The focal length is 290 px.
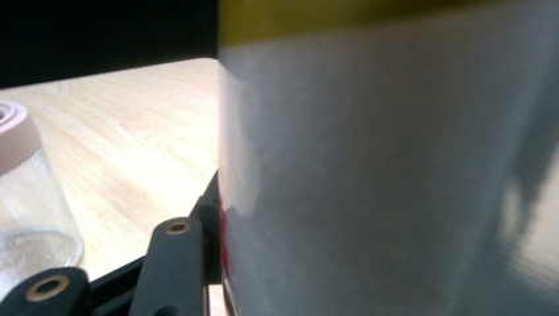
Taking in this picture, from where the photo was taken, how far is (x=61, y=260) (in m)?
0.160

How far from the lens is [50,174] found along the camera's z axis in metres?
0.157

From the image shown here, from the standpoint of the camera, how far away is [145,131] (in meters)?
0.345

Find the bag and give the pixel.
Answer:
(388, 171)

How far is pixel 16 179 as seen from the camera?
0.130 m

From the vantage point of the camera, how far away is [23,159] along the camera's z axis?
13.2 centimetres

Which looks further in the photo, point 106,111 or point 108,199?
point 106,111

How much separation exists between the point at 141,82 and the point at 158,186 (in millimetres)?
347

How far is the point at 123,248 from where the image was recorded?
19.0 cm

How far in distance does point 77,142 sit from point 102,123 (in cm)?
5.3

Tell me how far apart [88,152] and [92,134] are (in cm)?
4.5

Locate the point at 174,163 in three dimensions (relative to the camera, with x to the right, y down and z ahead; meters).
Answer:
(-0.102, 0.006, 0.281)

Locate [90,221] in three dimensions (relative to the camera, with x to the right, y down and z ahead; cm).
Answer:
(-14.0, 4.8, 21.1)

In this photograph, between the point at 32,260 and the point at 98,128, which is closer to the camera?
the point at 32,260

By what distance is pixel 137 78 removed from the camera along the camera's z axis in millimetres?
541

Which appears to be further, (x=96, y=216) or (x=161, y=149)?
(x=161, y=149)

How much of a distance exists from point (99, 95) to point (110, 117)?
0.354 ft

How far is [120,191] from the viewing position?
0.243 m
